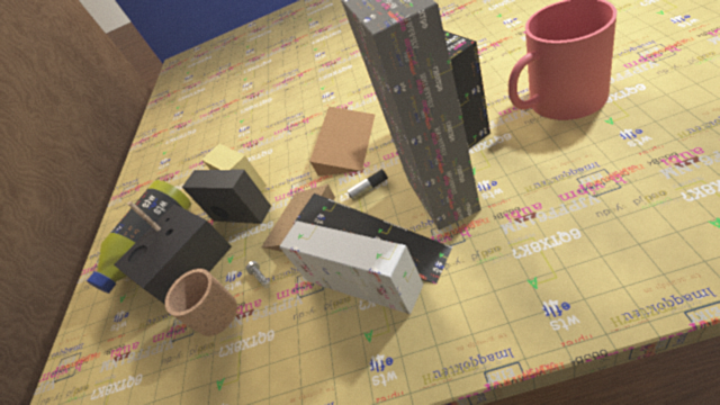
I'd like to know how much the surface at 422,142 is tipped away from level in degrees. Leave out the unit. 90
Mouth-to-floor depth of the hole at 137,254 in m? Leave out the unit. 0.004
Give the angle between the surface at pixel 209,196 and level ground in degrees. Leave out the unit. 90
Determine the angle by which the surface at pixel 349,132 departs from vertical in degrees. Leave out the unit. 66
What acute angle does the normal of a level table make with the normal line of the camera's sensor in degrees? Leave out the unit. 46
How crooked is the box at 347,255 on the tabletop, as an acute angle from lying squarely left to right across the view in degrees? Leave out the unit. 28
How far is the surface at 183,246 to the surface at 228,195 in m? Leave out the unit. 0.077
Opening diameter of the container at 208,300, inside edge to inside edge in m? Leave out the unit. 0.045
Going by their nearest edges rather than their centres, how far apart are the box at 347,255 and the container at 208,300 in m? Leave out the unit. 0.082
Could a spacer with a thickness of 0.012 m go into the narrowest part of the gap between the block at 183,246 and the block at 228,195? Yes.
